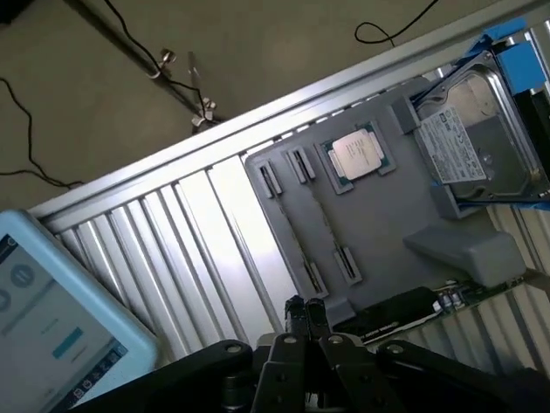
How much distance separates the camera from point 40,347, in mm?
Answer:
The distance from the camera to point 40,347 is 336 millimeters.
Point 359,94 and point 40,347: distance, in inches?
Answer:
The segment joining point 359,94 and point 40,347 has a length of 16.2 inches.
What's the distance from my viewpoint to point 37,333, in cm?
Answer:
Point 37,333 lies at roughly 33.5 centimeters from the camera.
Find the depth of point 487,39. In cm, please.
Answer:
Point 487,39 appears at a camera distance of 20.2 centimeters.
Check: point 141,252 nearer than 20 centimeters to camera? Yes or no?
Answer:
no
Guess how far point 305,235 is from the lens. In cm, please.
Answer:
Looking through the camera, point 305,235 is about 34.8 centimeters away.
